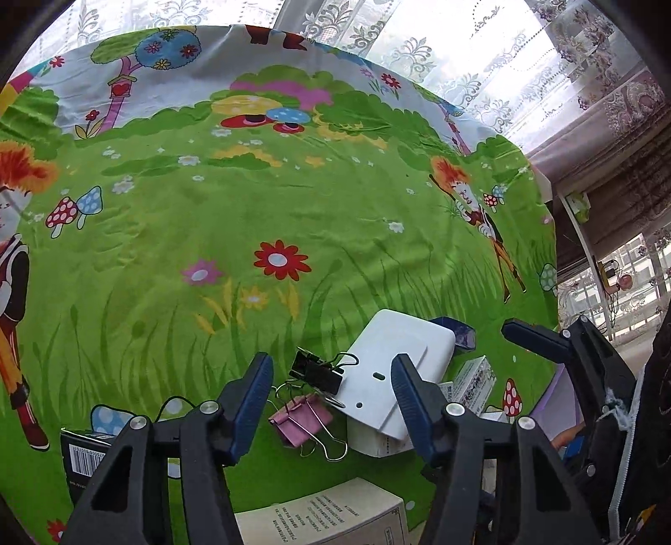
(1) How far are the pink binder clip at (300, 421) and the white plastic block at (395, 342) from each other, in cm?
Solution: Around 7.6 centimetres.
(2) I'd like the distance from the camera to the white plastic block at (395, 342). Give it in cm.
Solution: Around 15.8 centimetres.
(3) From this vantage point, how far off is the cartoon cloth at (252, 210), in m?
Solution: Around 0.192 metres.
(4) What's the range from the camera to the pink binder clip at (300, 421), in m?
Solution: Around 0.131 metres.
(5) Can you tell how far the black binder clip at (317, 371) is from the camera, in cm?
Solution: Around 13.4 centimetres.
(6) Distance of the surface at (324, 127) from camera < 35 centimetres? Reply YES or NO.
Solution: YES.
